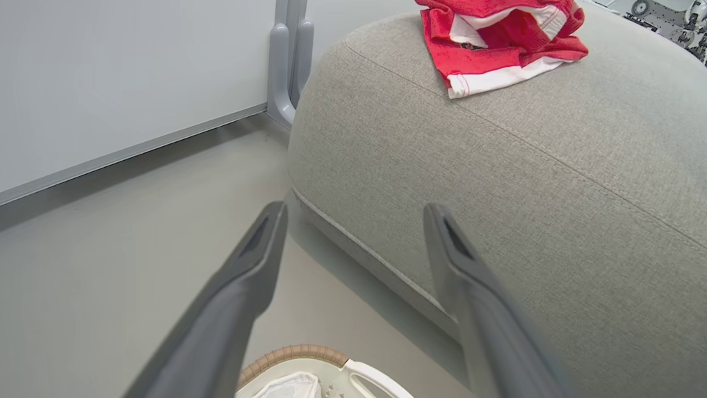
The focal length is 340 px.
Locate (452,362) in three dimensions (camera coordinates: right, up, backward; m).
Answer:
(0.140, -0.231, -0.480)

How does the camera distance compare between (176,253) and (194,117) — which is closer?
(176,253)

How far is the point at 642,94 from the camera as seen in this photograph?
36.9 cm

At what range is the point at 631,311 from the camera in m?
0.28

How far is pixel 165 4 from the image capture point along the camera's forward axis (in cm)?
44.3

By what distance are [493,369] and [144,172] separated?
0.67 metres

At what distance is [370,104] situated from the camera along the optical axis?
35.8 centimetres

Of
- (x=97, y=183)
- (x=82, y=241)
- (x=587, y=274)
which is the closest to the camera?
(x=587, y=274)

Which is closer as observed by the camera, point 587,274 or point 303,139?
point 587,274

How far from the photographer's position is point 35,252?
447mm

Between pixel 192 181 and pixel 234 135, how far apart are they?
163mm

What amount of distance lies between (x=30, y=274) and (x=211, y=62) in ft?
1.32

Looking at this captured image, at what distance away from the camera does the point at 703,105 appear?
398 mm

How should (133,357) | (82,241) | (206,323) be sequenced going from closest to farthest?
1. (206,323)
2. (133,357)
3. (82,241)

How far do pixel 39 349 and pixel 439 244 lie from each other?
19.85 inches

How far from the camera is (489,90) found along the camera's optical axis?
12.96 inches

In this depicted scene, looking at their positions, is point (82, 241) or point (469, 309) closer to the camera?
point (469, 309)

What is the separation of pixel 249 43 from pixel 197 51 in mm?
101

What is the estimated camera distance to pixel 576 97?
33.4cm

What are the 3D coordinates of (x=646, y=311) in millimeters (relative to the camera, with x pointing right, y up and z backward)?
(242, -93, -277)

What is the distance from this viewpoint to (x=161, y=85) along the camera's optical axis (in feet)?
1.66

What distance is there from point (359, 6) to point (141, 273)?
0.69m

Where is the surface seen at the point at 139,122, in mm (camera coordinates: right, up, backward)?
(-332, 120, -512)
